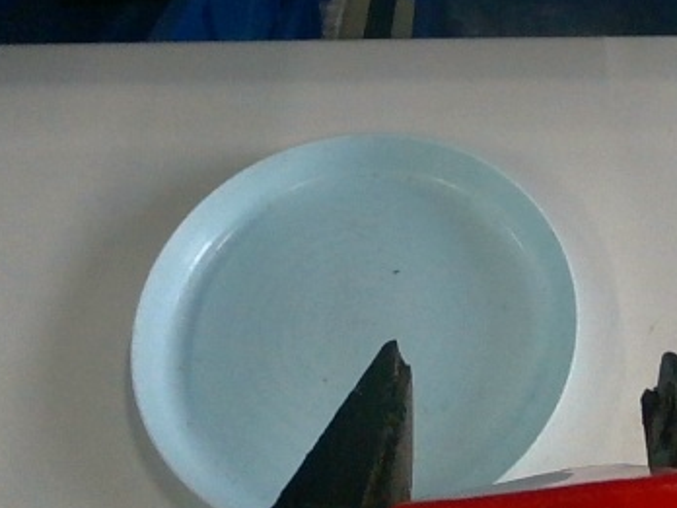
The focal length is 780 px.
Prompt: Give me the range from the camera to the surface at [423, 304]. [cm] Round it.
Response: That's 35 centimeters.

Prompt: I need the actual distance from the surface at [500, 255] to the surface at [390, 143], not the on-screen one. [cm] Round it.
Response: About 8 centimeters.

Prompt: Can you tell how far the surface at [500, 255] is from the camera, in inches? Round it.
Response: Somewhere near 14 inches.

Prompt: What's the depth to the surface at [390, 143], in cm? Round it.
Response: Estimated at 38 centimeters.

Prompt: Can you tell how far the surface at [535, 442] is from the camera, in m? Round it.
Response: It's roughly 0.29 meters from the lens.

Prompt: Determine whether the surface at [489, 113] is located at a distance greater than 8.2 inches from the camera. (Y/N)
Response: Y

